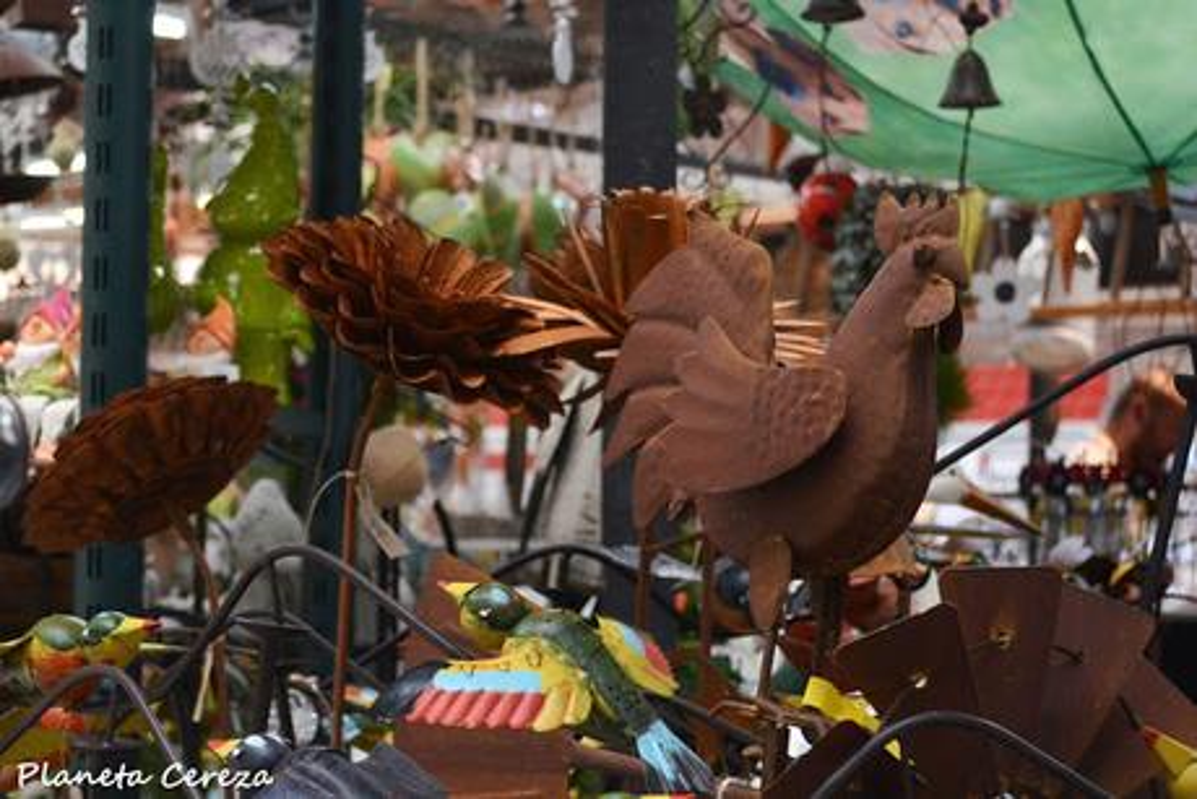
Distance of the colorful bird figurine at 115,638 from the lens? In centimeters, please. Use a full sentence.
Along the camera's viewing axis, the colorful bird figurine at 115,638 is 243.9 centimeters out.
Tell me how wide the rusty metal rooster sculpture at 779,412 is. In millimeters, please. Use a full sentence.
For the rusty metal rooster sculpture at 779,412, the width is 274 millimeters.
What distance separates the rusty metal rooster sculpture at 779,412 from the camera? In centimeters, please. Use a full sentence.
Along the camera's viewing axis, the rusty metal rooster sculpture at 779,412 is 214.1 centimeters out.
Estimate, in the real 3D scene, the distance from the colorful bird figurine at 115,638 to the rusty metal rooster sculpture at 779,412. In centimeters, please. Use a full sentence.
A straight line from the colorful bird figurine at 115,638 to the rusty metal rooster sculpture at 779,412 would be 61.5 centimeters long.
